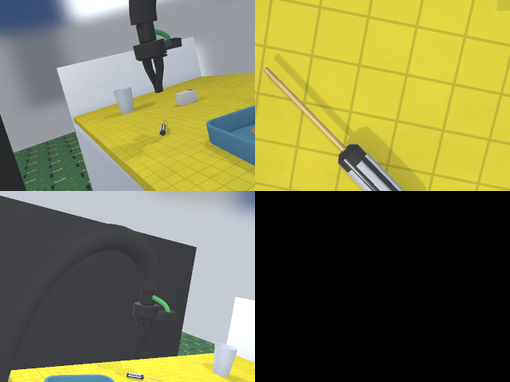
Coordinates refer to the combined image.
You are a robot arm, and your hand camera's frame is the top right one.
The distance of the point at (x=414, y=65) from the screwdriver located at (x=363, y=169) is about 0.06 metres.
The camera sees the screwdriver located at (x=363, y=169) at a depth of 0.21 metres.
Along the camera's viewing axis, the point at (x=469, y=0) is 0.21 metres out.
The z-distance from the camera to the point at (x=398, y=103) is 0.22 metres.
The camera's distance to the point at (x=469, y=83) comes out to 0.22 metres.
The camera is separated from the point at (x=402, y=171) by 0.22 metres.
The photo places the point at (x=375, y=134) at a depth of 0.22 metres.
